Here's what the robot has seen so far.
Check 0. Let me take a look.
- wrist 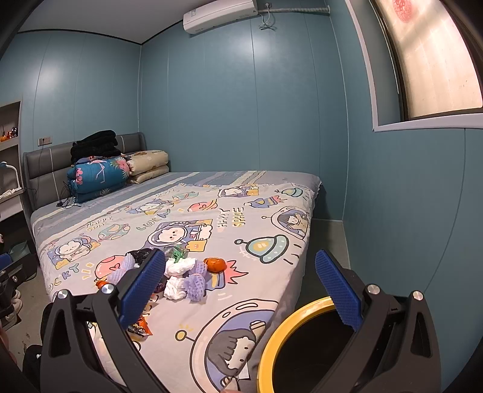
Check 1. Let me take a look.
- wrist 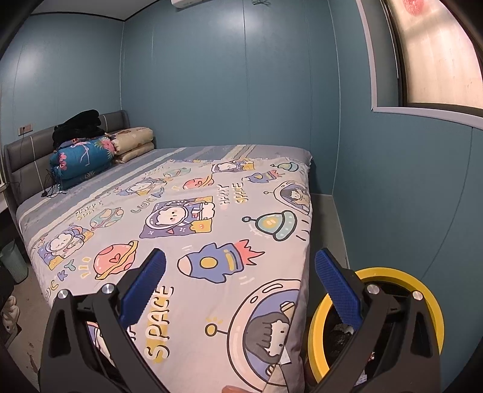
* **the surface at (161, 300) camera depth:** 32 cm
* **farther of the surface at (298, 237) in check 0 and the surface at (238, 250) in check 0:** the surface at (298, 237) in check 0
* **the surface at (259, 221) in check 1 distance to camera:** 58 cm
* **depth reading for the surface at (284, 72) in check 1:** 138 cm
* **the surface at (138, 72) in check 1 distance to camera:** 175 cm
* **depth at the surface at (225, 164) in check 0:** 199 cm
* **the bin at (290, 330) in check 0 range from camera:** 22 cm
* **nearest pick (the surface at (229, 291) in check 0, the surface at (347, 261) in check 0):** the surface at (229, 291) in check 0
